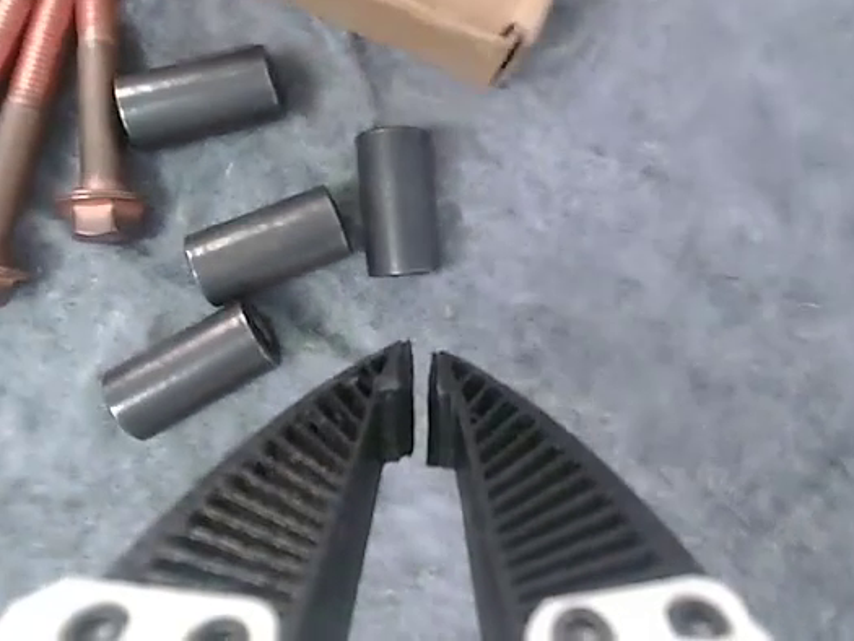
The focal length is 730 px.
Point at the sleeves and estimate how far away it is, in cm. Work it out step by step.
Pixel: (269, 243)
Edge pixels: (193, 274), (342, 218)
Size in pixels = √((342 − 193)² + (274 − 218)²) = 159 px
Actual size ≈ 3.5 cm
Depth = focal length × actual size / size in pixels = 730 × 3.5 / 159 = 16.1 cm
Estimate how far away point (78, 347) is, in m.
0.171
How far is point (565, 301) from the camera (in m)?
0.185
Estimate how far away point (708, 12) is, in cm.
19.8
